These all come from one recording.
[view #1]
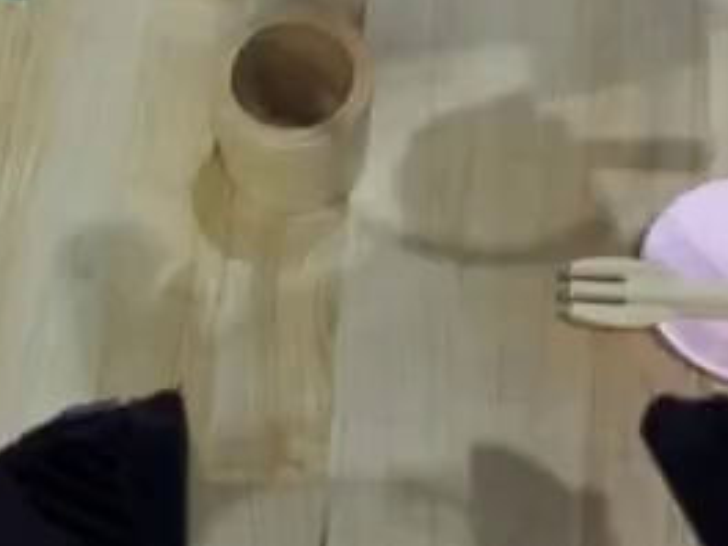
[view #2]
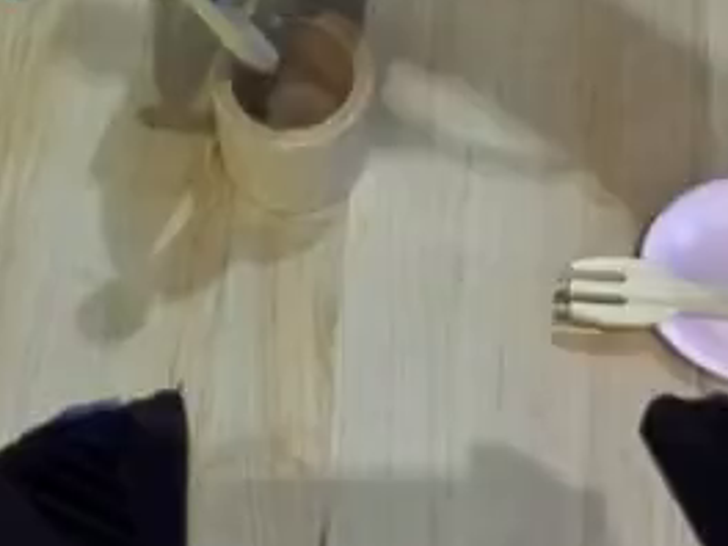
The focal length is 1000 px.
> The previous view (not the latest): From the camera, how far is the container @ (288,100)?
about 39.9 centimeters
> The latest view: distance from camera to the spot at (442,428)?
about 38.0 centimeters
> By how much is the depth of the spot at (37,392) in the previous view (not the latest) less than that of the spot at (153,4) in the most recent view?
6.3 centimeters
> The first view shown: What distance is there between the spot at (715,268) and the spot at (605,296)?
about 4.5 centimeters
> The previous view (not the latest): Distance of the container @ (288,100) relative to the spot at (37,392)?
about 15.1 centimeters
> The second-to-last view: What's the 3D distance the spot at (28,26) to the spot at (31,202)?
about 8.5 centimeters
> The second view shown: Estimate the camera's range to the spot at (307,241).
about 40.4 centimeters
